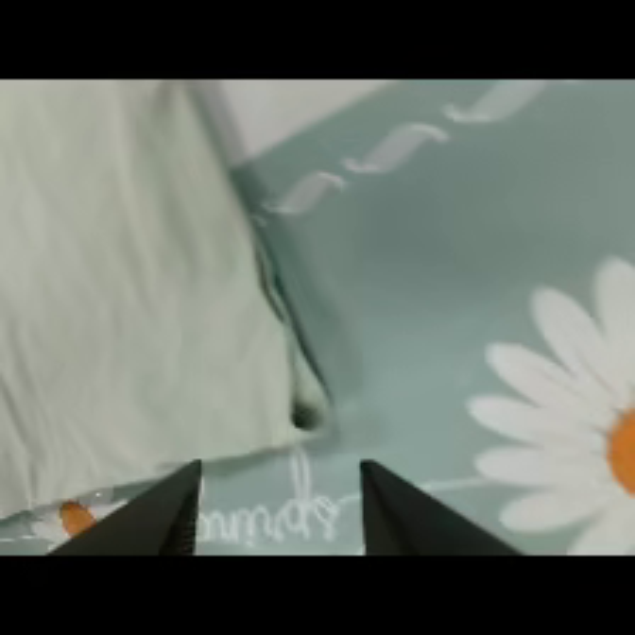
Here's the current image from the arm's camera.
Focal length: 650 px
1. When you look at this picture and think about how far things are from the camera, which would you say is nearer, the spot at (369, 503) or the spot at (523, 443)?
The spot at (369, 503).
2. What's farther from the viewpoint: the spot at (83, 525) or the spot at (265, 182)?
The spot at (83, 525).
3. Checking: how far is the spot at (398, 177) from my camera right now?
Around 20.5 cm.
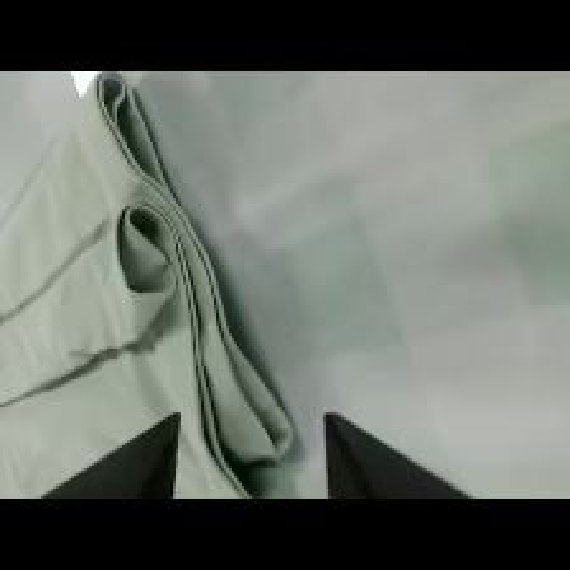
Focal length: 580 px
4. When you look at this picture and think about how far things are from the camera, which would you say is nearer, the spot at (309, 304) or the spot at (69, 255)?
The spot at (309, 304).
5. What's farther from the viewpoint: the spot at (273, 321) or the spot at (128, 472)?
The spot at (273, 321).
6. Checking: how far is the spot at (243, 159) from my camera right now?
Around 21.0 cm.
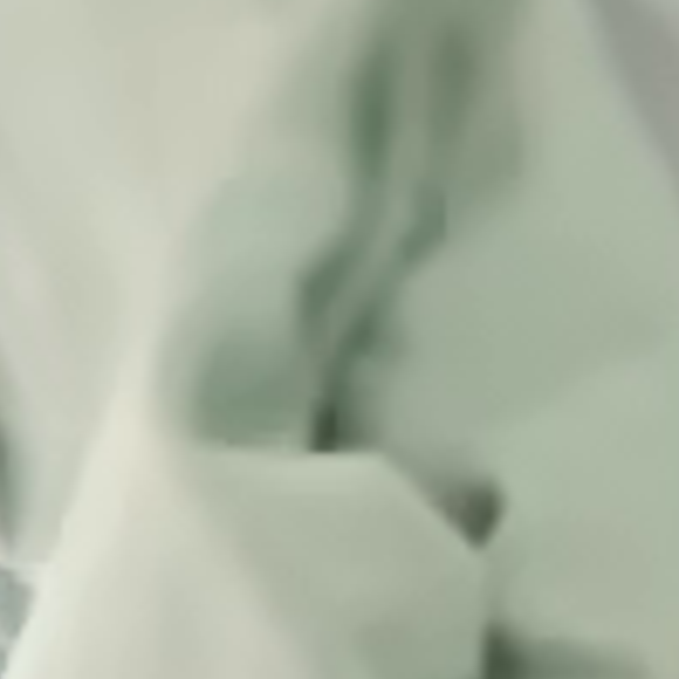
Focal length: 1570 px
7. When you look at this picture and think about how far things are from the camera, which would you say is nearer, the spot at (668, 312) or the spot at (161, 72)?
The spot at (668, 312).
8. Checking: how far is the spot at (531, 332) from my camera right now?
Around 24.1 cm.
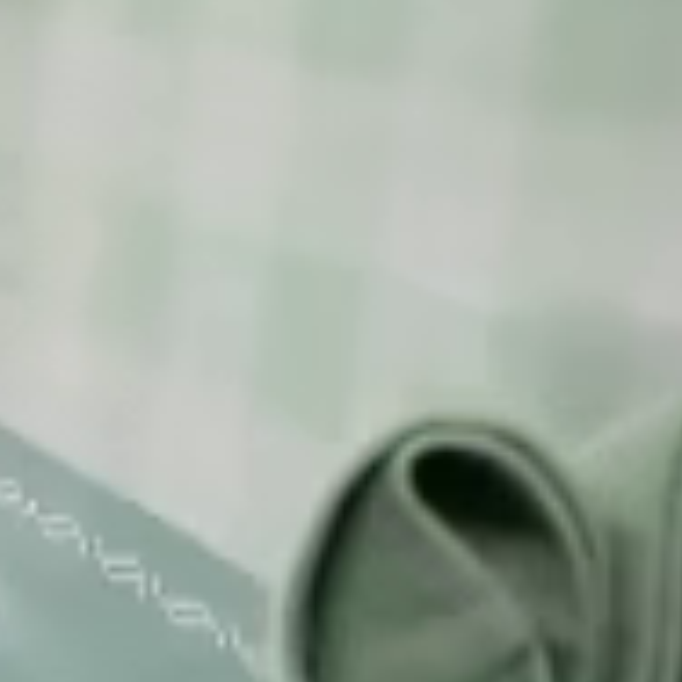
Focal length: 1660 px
9. When you look at this picture and think about how far things are from the camera, which would you say is nearer, the spot at (54, 105) or the spot at (598, 105)?
The spot at (598, 105).
10. Checking: how far is the spot at (235, 642) from my camera right now?
Around 40.5 cm.
